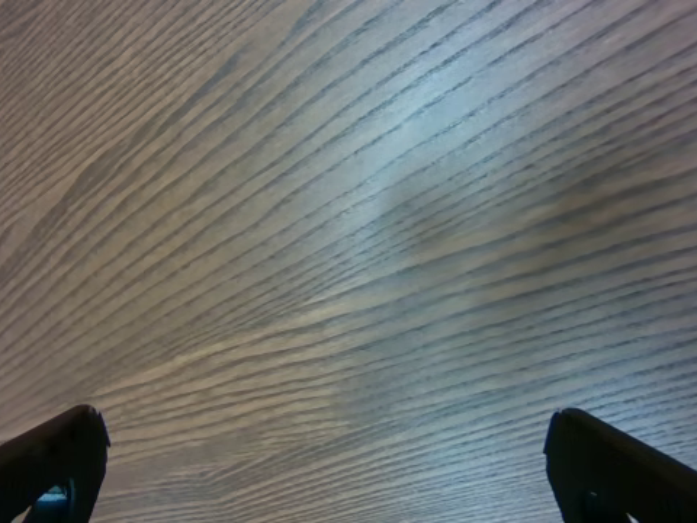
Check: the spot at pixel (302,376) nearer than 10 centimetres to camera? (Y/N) N
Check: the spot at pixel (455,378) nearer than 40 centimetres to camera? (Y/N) Y
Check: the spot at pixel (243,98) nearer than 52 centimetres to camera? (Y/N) Y
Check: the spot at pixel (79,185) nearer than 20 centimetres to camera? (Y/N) N
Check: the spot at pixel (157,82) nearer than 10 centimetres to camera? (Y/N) N
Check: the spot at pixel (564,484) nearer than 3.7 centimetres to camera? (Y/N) N
